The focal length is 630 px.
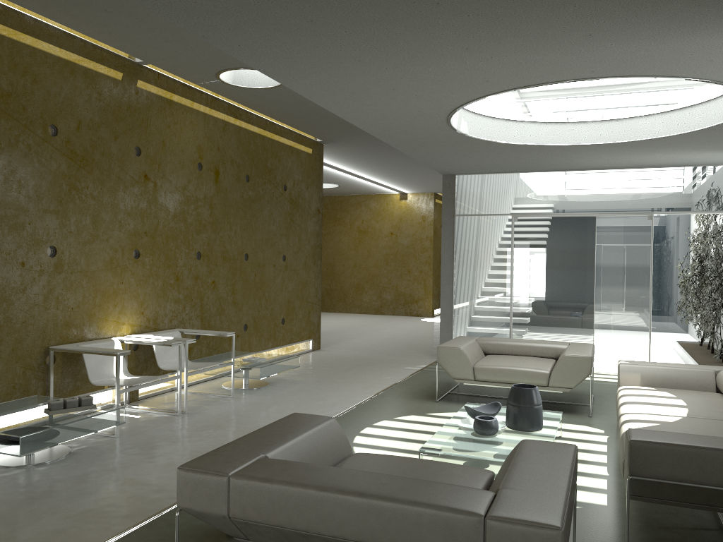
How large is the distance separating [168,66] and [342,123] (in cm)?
288

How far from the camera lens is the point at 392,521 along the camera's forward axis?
7.07ft

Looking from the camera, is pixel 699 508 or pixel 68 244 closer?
pixel 699 508

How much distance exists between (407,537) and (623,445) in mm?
1904

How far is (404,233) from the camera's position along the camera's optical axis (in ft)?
55.1

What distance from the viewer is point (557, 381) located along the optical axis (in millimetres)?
5893

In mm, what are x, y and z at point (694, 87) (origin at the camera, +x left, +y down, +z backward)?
(-2897, -1601, -5449)

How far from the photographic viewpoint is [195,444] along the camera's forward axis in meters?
4.75

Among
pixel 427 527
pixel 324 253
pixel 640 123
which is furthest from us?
pixel 324 253

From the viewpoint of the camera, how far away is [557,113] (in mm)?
6482

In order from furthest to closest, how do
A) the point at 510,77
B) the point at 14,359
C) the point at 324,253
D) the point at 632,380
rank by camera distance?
the point at 324,253 → the point at 632,380 → the point at 14,359 → the point at 510,77

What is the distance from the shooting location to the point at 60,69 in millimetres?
5223

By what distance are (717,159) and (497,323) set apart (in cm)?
340

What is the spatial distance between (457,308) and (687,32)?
232 inches

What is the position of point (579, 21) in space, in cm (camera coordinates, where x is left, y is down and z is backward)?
(-116, -133, -334)

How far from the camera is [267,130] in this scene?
839cm

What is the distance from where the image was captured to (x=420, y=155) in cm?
752

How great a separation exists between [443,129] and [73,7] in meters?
3.31

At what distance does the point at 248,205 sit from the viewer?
8009 mm

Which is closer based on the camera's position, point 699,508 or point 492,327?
point 699,508

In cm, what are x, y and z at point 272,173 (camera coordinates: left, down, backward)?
(121, -133, -856)

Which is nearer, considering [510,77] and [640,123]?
[510,77]

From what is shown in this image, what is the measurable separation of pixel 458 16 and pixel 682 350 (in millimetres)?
8019
